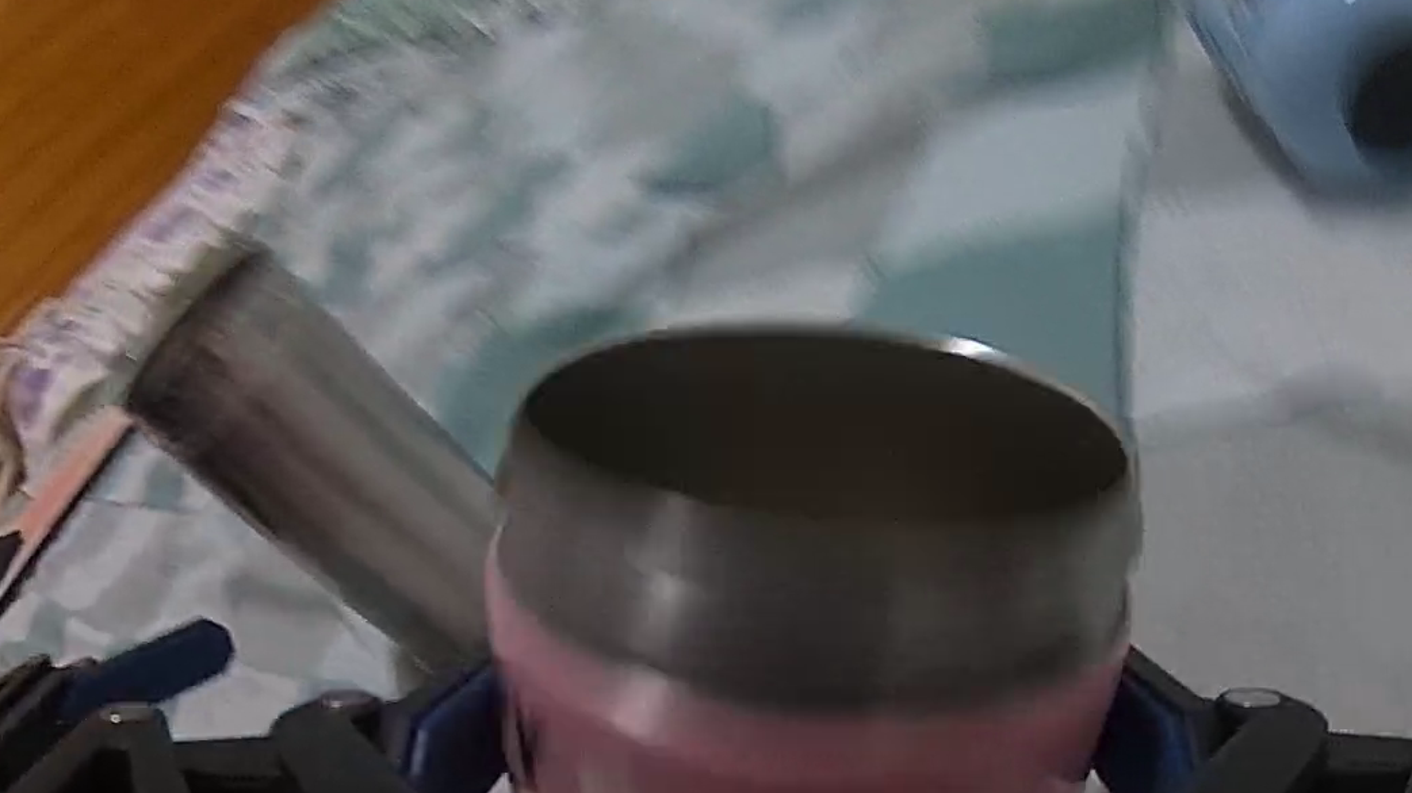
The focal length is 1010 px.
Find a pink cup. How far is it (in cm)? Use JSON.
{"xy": [811, 730], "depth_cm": 8.7}
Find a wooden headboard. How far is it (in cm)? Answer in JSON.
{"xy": [12, 106], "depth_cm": 116.4}
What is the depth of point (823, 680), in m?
0.09
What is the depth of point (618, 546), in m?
0.09
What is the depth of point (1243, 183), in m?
0.31
